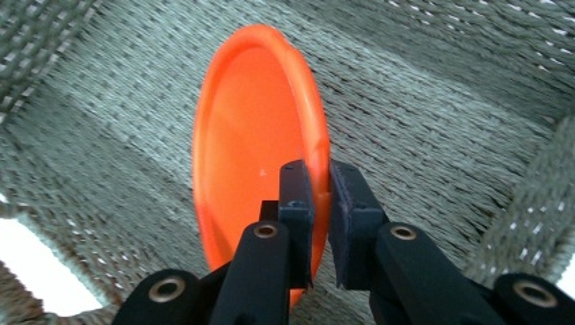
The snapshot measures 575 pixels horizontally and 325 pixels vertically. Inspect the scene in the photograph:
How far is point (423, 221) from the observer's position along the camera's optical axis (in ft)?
0.625

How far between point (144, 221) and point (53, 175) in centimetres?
9.4

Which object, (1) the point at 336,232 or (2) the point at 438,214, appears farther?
(2) the point at 438,214

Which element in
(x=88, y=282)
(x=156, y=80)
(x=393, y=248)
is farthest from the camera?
(x=156, y=80)

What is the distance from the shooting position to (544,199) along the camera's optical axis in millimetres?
149

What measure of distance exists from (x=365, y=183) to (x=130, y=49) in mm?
265

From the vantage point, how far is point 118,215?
0.232 m

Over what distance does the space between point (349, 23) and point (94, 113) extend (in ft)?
0.751

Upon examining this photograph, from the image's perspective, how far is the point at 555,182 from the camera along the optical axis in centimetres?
15.0

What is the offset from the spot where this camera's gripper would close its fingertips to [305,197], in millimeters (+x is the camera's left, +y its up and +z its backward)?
(4, -3, 32)

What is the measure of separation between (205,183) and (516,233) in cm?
18.8

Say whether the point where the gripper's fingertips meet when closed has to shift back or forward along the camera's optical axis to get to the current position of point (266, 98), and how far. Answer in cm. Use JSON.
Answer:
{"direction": "forward", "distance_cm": 5.9}

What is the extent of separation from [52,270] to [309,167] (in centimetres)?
15.5

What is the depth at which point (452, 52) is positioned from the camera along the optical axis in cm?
20.8

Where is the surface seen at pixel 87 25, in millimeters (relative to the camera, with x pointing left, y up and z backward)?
(189, 130, -277)

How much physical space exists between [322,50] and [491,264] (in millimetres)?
179

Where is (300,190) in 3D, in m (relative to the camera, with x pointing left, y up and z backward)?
(-0.004, -0.008, -0.084)

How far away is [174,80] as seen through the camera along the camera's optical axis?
24.9cm

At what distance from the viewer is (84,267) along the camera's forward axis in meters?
0.159

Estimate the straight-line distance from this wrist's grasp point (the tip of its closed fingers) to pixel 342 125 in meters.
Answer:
0.111

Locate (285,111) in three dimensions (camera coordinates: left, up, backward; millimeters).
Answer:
(1, 28, -163)

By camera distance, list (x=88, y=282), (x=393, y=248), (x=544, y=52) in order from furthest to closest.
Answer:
(x=544, y=52), (x=88, y=282), (x=393, y=248)

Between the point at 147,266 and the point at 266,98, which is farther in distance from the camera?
the point at 147,266

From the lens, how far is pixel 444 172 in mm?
194

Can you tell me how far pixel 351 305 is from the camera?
0.187 meters

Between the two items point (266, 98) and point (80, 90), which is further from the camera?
point (80, 90)

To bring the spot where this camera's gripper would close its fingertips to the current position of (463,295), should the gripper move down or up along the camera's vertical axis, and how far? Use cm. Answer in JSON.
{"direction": "down", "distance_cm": 1.6}
